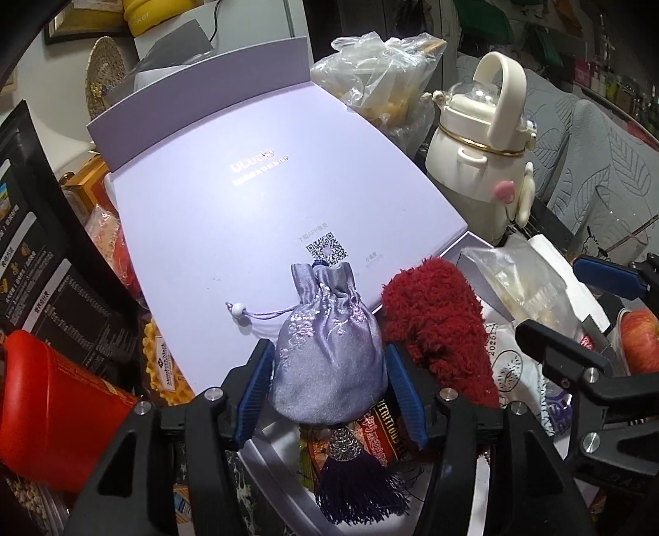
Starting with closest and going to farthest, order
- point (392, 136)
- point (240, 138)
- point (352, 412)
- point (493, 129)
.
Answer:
point (352, 412), point (493, 129), point (240, 138), point (392, 136)

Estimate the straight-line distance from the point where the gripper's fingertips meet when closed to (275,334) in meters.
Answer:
0.029

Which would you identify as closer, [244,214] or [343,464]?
[343,464]

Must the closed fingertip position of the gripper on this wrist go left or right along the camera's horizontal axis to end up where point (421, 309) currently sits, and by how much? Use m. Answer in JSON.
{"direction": "right", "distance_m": 0.041}

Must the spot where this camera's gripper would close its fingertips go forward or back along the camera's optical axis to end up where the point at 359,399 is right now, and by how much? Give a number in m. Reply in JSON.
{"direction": "back", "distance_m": 0.032}

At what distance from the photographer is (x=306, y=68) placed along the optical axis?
196 mm

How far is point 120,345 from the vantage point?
162mm

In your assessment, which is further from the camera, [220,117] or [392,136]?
[392,136]

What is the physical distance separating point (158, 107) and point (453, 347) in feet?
0.866

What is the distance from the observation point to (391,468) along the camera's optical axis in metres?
0.107

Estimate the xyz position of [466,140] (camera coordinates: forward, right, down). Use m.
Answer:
(0.152, 0.105, -0.106)

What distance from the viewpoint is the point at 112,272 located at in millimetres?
152

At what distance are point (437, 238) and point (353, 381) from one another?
0.121m

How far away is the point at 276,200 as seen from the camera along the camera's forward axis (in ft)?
0.518

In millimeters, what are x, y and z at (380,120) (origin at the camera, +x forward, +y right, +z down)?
(233, 57, -172)

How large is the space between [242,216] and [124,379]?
7.38 inches

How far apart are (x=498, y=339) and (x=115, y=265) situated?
0.322 meters

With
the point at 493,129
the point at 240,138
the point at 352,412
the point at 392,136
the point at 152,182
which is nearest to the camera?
the point at 352,412

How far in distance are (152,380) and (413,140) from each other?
0.380 m

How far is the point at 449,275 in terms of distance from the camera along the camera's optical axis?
0.110 metres

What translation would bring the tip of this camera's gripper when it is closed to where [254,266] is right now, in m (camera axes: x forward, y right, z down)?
(0.013, -0.043, -0.042)

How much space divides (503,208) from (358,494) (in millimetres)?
222

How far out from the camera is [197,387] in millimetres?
118

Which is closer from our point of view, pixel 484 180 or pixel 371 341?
pixel 371 341

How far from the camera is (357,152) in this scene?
181 millimetres

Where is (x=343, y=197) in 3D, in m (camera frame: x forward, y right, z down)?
(0.166, 0.010, -0.056)

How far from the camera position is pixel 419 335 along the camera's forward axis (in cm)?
9.9
